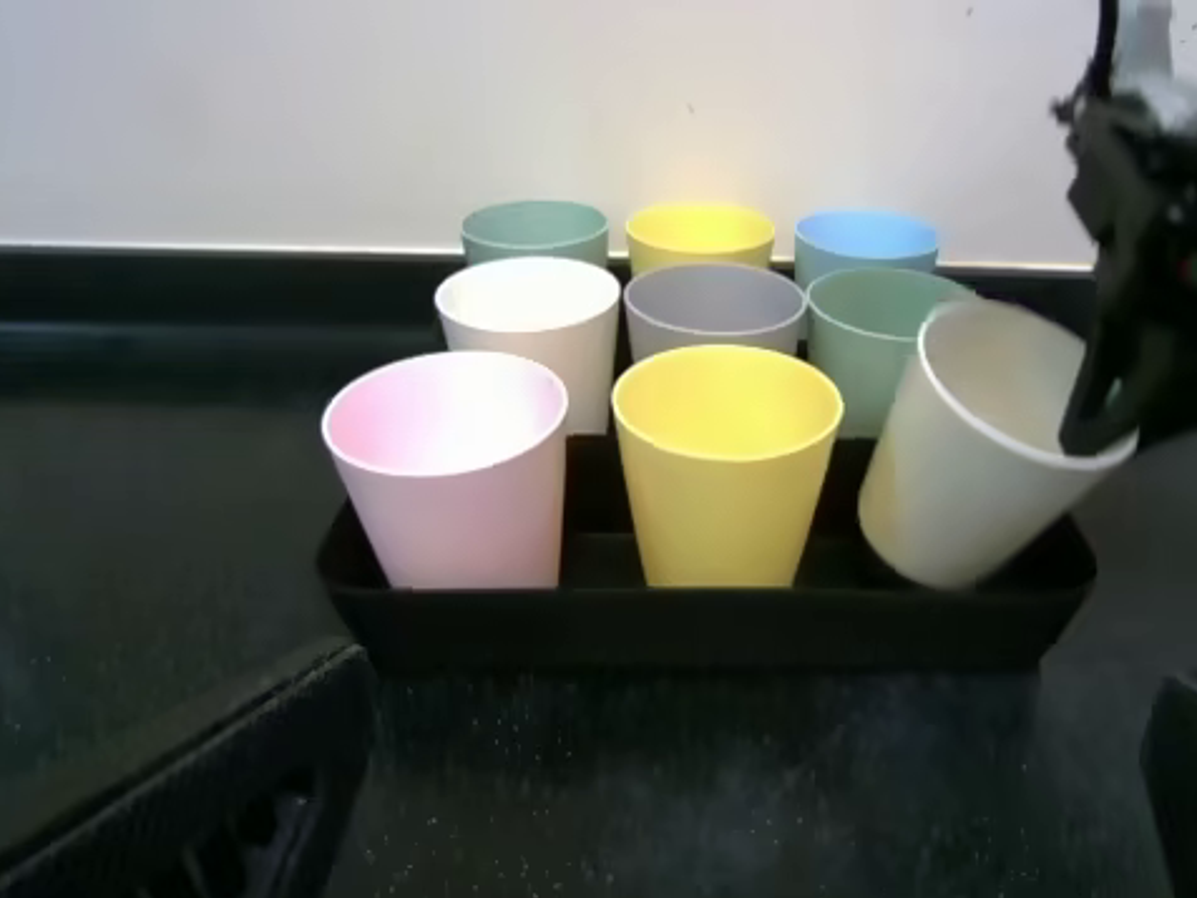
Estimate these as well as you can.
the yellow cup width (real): 68 mm
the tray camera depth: 273 mm
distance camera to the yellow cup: 246 mm
